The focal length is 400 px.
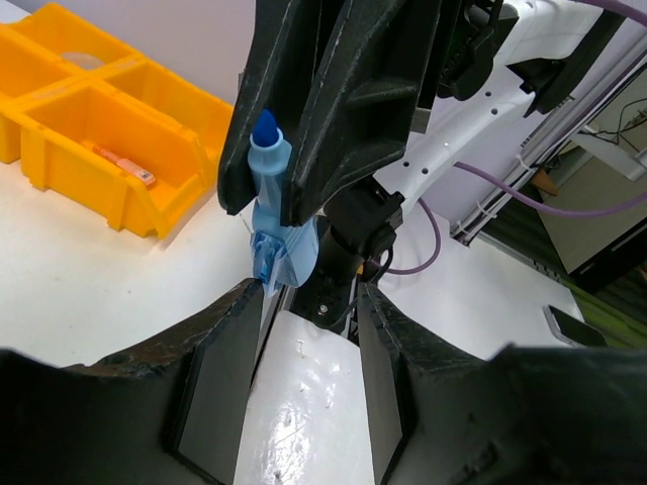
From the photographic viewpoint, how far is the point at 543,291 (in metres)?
0.810

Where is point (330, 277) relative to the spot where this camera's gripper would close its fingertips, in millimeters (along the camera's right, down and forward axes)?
(15, 24, 368)

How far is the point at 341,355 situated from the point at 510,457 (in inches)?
17.09

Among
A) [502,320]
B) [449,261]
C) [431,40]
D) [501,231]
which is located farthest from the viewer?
[501,231]

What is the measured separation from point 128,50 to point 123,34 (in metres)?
0.171

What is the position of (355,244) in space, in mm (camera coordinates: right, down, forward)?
(36, -2, 454)

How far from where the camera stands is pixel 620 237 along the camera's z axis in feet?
9.755

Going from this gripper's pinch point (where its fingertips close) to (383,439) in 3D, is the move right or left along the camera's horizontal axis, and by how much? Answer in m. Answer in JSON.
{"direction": "right", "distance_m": 0.019}

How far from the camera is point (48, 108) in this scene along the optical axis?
0.406m

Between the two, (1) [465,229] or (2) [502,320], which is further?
(1) [465,229]

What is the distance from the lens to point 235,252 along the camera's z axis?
19.42 inches

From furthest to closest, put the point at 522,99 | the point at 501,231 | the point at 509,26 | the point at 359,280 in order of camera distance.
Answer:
the point at 501,231, the point at 359,280, the point at 522,99, the point at 509,26

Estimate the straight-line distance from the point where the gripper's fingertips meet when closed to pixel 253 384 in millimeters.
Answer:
275

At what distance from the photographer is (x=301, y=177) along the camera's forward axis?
88 mm

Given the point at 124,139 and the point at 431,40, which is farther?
the point at 124,139

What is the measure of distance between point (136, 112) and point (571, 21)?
0.456 m

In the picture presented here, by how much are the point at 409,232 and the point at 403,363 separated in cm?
66.4

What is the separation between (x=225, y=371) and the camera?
0.330 ft

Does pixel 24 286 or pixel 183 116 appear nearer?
pixel 24 286

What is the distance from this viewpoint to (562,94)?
432 millimetres

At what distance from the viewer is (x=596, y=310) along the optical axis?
300.3cm

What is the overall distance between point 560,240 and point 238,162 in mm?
4010

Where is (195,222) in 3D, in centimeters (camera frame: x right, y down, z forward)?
(-16.0, -2.9, 49.5)

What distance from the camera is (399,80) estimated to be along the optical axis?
5.41 inches

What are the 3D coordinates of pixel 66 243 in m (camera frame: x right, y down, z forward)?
(-0.258, -0.003, 0.394)

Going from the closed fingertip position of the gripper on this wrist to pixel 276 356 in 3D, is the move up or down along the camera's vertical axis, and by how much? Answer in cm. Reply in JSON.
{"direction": "down", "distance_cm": 10.0}

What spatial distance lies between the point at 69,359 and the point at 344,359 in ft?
0.884
